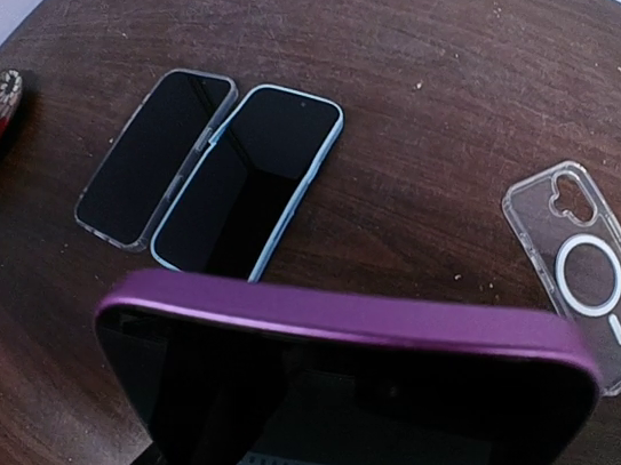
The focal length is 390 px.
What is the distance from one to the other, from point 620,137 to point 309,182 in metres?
0.262

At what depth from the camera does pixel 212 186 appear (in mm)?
248

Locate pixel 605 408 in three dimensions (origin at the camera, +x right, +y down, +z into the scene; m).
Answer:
(0.182, 0.109, 0.174)

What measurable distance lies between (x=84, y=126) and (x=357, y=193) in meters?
0.251

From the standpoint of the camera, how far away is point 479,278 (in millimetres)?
217

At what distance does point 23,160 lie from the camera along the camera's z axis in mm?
298

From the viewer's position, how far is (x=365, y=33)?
30.6cm

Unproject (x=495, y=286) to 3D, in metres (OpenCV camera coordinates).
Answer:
(0.111, 0.032, 0.213)

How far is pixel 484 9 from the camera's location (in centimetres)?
31.2

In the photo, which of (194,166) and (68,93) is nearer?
(194,166)

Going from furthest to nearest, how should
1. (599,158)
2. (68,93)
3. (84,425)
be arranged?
(68,93)
(599,158)
(84,425)

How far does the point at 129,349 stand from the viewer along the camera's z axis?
48 millimetres

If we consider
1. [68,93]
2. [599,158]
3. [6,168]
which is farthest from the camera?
[68,93]

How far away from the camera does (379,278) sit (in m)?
0.224

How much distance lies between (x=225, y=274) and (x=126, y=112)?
18.6 centimetres

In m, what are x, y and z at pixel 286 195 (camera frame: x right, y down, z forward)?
(-0.015, -0.022, 0.238)

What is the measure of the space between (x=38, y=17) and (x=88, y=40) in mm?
186

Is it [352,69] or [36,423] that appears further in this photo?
[352,69]

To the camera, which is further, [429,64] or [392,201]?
[429,64]

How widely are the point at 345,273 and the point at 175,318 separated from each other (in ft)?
0.617

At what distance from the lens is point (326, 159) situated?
258mm

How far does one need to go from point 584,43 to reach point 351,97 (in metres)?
0.259

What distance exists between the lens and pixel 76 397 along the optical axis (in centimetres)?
21.1
